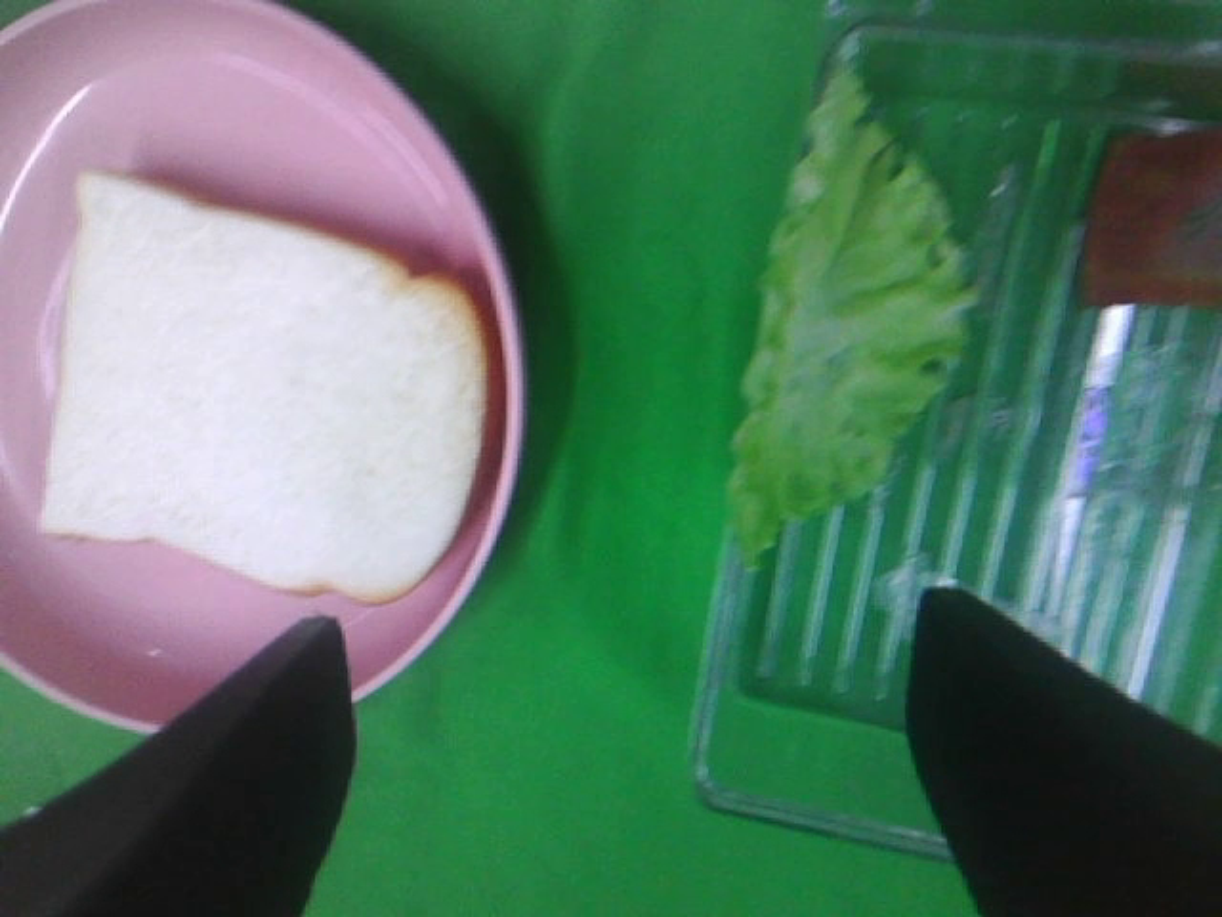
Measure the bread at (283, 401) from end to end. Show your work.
True span: about 12.4 cm
Edge pixels: (62, 349), (480, 449)
Span in the image = sqrt((480 - 62)^2 + (449 - 349)^2) = 430 px
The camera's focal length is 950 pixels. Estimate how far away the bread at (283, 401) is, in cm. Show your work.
Depth = focal length * true span / span in the image = 950 * 12.4 / 430 = 27.4 cm
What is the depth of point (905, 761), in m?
0.114
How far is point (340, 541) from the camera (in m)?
0.268
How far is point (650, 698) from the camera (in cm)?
29.2
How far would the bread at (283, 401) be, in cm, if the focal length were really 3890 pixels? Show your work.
Depth = focal length * true span / span in the image = 3890 * 12.4 / 430 = 112.2 cm
